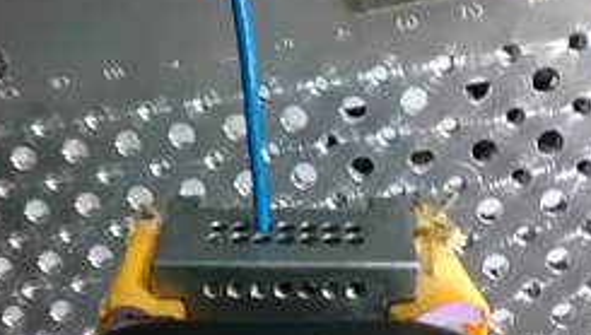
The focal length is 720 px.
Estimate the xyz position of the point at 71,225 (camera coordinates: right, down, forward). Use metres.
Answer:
(-0.083, 0.021, 0.265)

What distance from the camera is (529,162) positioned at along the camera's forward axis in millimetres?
238

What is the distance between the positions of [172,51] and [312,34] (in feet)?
0.16

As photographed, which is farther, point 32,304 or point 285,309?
point 32,304

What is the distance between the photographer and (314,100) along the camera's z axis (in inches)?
9.59

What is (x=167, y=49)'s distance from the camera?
0.25 metres

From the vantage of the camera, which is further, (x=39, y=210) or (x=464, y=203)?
(x=39, y=210)

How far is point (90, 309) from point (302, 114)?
111 millimetres

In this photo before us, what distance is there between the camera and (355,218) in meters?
0.13

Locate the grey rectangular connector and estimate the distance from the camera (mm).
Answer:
(281, 249), 119 mm

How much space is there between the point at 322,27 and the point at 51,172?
0.11m

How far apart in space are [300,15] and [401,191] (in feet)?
0.22

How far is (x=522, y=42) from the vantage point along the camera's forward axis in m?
0.23

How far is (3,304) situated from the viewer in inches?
10.86

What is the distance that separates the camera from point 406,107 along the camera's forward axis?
24.0 centimetres

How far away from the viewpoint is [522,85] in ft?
0.77

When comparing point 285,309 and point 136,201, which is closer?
point 285,309

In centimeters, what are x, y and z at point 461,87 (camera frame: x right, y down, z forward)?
(5.4, -2.6, 23.6)
